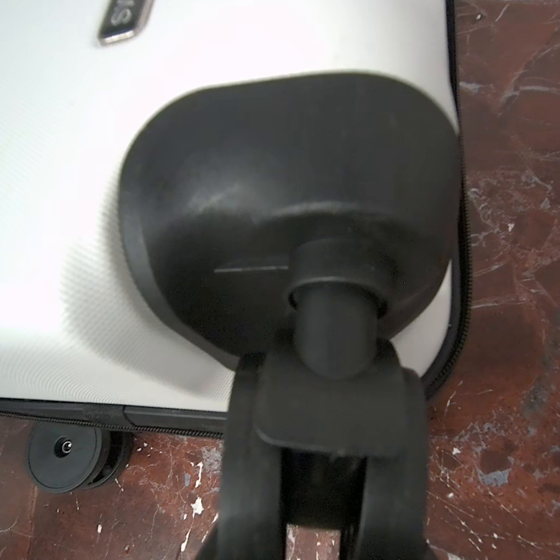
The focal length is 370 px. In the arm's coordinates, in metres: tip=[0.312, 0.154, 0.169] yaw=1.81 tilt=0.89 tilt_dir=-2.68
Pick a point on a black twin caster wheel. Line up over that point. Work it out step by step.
Black twin caster wheel: pixel (76, 456)
Going straight down, the gripper lands at: (305, 533)
Gap right in the picture ~ -0.196 m
Gap up in the picture ~ 0.029 m
Picture right, in the arm's axes = (cos(yaw), sin(yaw)) = (cos(1.81), sin(1.81)) = (-0.237, 0.972)
Picture up, in the arm's axes = (-sin(yaw), cos(yaw)) = (-0.972, -0.237)
Move = gap right * picture right + gap up * picture up = -0.196 * (-0.237, 0.972) + 0.029 * (-0.972, -0.237) = (0.018, -0.197) m
New position = tip + move = (0.312, 0.154) + (0.018, -0.197) = (0.330, -0.043) m
Length of the move = sqrt(0.018**2 + (-0.197)**2) = 0.198 m
Lined up before moving (within 0.02 m)? 0.198 >= 0.02, so no
